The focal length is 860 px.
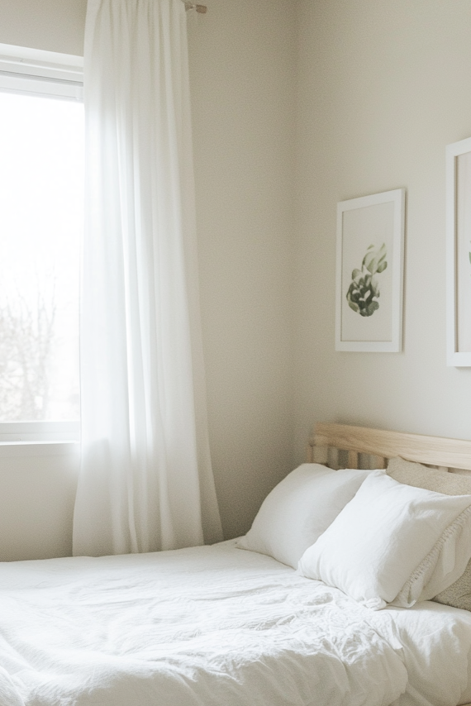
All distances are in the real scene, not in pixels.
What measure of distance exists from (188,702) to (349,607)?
27.7 inches

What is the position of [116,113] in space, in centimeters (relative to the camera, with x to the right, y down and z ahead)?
(-44, -88, 325)

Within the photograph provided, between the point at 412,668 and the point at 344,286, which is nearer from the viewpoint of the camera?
the point at 412,668

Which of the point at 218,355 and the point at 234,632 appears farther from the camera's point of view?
the point at 218,355

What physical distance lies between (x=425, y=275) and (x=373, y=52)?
0.91 m

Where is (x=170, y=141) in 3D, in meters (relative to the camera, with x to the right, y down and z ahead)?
(-0.24, -0.79, 3.32)

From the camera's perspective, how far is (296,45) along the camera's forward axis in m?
3.77

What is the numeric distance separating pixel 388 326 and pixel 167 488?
1.03 meters

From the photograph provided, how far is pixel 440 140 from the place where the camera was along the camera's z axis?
9.74 feet

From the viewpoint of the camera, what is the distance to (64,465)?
10.5 ft

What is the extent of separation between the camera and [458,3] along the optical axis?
9.56ft

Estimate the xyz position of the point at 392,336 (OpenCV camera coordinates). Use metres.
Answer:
(0.57, -0.06, 3.15)

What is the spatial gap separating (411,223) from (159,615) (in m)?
1.64

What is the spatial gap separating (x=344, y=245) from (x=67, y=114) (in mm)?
1178

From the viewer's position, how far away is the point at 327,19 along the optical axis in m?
3.57

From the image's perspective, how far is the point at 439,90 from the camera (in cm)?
298

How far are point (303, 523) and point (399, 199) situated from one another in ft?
3.94

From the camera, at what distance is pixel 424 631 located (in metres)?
2.15

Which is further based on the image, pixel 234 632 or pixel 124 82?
pixel 124 82

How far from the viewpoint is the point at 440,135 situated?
297 centimetres

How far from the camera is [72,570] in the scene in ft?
9.24
